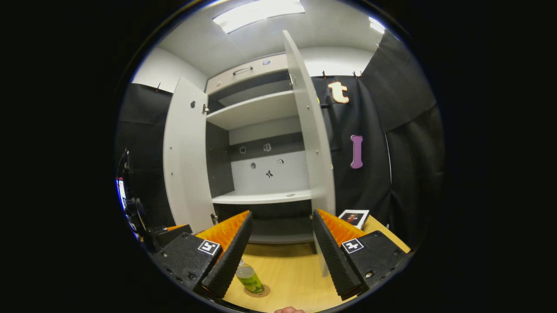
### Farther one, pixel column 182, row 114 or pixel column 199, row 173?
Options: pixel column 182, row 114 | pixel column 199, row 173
pixel column 199, row 173

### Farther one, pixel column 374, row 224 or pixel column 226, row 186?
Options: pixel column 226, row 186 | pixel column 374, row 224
pixel column 226, row 186

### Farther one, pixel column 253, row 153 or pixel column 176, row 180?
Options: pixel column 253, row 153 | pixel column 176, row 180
pixel column 253, row 153

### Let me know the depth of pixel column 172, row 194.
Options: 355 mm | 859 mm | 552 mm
355 mm

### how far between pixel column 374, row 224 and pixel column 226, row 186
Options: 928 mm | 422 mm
928 mm

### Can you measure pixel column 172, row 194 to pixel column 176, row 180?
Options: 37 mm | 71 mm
71 mm

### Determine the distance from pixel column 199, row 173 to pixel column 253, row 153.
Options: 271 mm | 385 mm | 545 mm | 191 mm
385 mm

